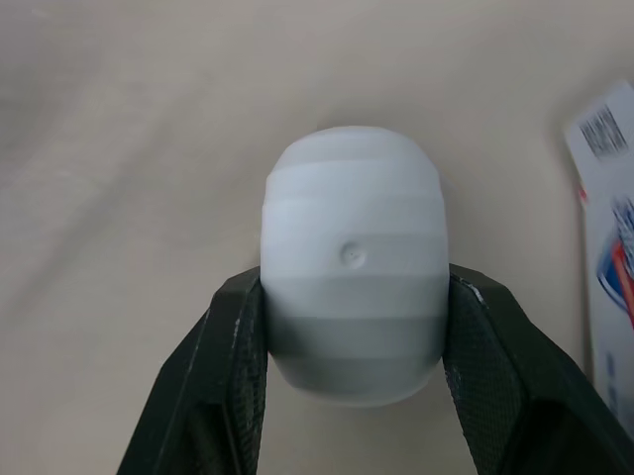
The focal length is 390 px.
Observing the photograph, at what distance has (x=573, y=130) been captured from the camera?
143mm

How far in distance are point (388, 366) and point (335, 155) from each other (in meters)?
0.05

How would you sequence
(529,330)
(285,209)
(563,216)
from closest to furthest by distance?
(529,330), (285,209), (563,216)

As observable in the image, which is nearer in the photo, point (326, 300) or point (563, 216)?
point (326, 300)

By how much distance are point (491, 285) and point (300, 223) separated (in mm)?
41

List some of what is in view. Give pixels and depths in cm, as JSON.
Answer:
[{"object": "lid", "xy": [352, 248], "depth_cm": 7.9}]

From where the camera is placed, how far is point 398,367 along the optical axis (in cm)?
8.1

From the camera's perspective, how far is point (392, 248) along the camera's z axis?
80 mm

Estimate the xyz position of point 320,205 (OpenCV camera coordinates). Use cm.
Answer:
(0.1, -0.7, 8.3)

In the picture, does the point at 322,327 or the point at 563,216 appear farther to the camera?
the point at 563,216

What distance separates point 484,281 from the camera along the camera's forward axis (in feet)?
0.26

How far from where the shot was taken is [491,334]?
0.217 ft

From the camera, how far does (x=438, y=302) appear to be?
0.08 m

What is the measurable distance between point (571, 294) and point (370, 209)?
88 mm

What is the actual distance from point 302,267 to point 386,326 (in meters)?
0.02

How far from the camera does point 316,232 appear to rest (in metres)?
0.08

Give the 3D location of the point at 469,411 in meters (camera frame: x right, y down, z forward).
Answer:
(0.030, 0.034, 0.075)

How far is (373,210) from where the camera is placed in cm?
8.1
